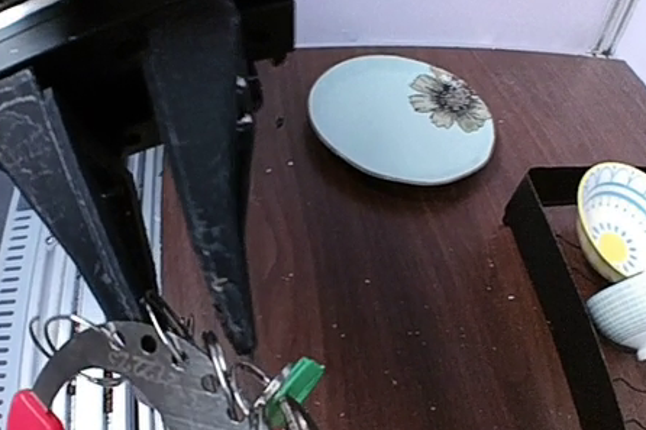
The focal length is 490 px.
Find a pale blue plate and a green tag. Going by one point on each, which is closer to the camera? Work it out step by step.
Pale blue plate: pixel (403, 116), depth ≈ 49.8 cm
Green tag: pixel (294, 382), depth ≈ 10.3 cm
Depths: 10.3 < 49.8
Closer: green tag
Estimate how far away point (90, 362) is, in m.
0.103
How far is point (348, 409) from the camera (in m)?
0.331
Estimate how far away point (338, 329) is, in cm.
36.7
